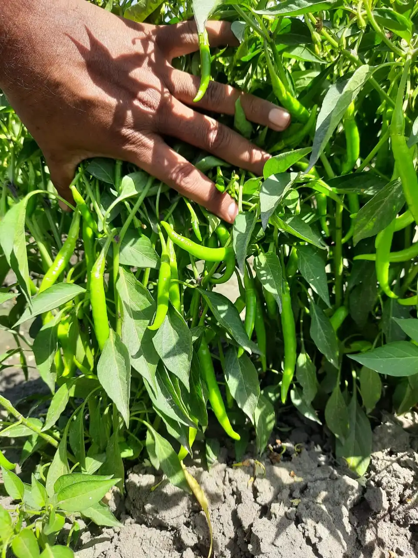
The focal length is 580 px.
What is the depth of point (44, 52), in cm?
44.9
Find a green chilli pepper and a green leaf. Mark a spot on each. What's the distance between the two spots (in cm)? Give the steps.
Green chilli pepper: at (288, 341), depth ≈ 48.3 cm
Green leaf: at (137, 324), depth ≈ 44.2 cm
Offset in the image plane ≈ 12.2 cm
Depth offset = 48.3 − 44.2 = 4.1 cm
Straight-line distance = √(offset in the image plane² + depth offset²) = √(12.2² + 4.1²) = 12.9 cm
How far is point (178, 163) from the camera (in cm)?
45.6
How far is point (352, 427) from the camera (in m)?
0.55
